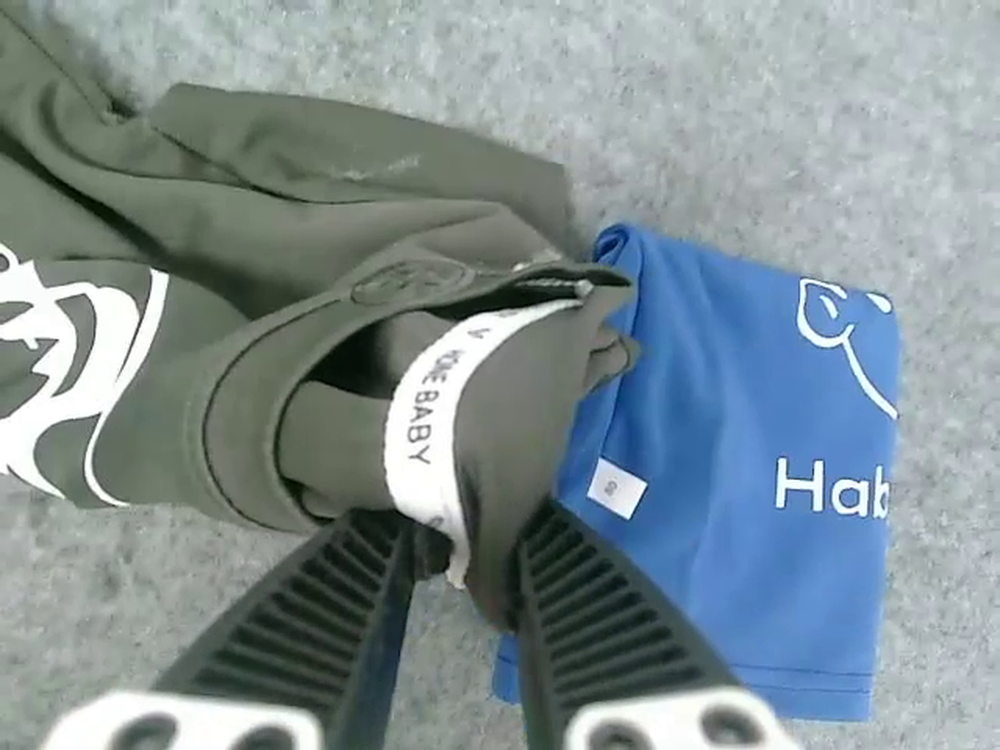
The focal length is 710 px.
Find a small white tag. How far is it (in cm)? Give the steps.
Location: (616, 488)
Endpoints: (593, 477), (638, 501)
Apparent size = √((638 - 593)² + (501 - 477)²) = 51 px
Physical size ≈ 1.7 cm
Distance from the camera = focal length · physical size / apparent size = 710 · 1.7 / 51 = 23.7 cm
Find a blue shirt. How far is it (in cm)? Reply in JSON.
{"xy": [752, 417], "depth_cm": 25.0}
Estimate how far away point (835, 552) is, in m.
0.26
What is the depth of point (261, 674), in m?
0.08
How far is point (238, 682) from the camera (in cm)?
8.0
